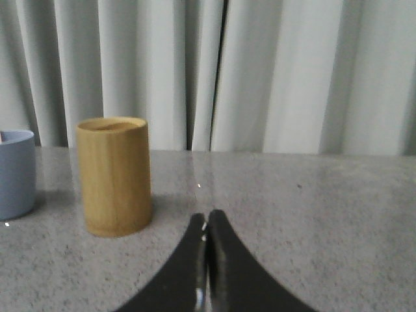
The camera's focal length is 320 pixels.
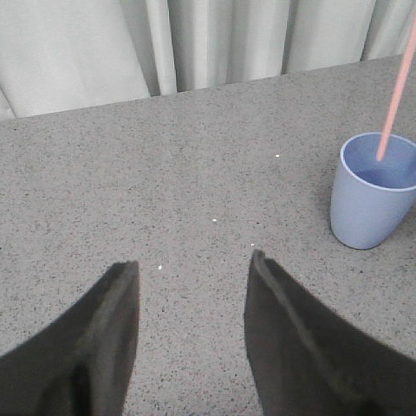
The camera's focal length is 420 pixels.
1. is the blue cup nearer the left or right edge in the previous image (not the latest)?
Left.
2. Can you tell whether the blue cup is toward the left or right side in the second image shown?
Right.
